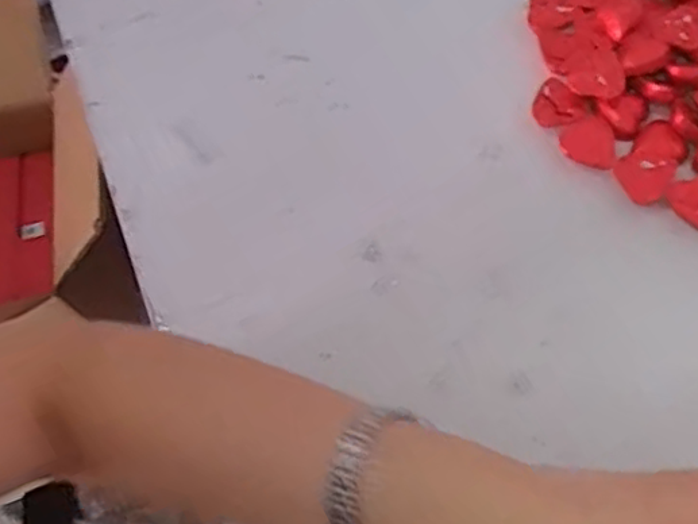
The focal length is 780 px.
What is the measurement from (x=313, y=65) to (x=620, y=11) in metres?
0.197

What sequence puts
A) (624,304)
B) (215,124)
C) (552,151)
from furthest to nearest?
(215,124) > (552,151) > (624,304)

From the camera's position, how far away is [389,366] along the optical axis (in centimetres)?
40.8

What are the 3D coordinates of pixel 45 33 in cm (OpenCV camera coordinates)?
(-30.5, -23.5, 83.6)

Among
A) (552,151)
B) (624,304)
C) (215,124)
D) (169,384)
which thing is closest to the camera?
(169,384)

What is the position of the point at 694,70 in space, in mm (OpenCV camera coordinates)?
(204, -113, 433)

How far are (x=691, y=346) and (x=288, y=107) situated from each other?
279mm

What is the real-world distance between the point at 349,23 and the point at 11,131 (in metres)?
0.543

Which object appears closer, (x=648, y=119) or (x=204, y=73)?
(x=648, y=119)

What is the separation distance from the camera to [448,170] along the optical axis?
0.455 meters

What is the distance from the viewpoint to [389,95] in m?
0.483

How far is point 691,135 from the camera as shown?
1.373ft

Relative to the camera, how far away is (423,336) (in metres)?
0.411

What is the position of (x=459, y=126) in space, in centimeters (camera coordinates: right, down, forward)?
(6.9, -8.3, 46.5)

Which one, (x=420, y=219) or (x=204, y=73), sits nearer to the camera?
(x=420, y=219)

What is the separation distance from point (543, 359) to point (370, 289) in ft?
0.332

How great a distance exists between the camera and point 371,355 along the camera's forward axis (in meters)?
0.411

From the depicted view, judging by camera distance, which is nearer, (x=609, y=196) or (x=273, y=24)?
(x=609, y=196)

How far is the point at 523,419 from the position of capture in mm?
384

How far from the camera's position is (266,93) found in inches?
19.58

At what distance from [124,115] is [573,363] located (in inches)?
12.42

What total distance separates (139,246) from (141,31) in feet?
0.536

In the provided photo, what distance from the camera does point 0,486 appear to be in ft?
1.083
